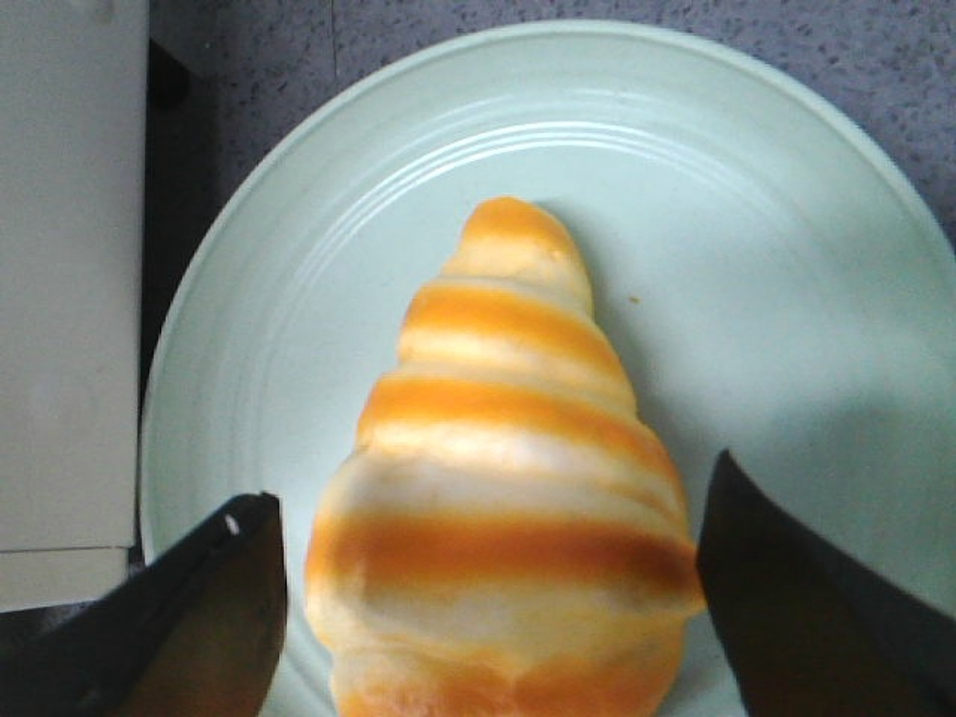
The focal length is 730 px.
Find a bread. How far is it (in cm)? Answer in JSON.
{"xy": [499, 566], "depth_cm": 12.5}
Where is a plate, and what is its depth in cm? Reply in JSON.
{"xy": [771, 265], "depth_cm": 17.3}
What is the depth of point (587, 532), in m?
0.128
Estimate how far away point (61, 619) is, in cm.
23.1
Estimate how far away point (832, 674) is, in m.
0.077
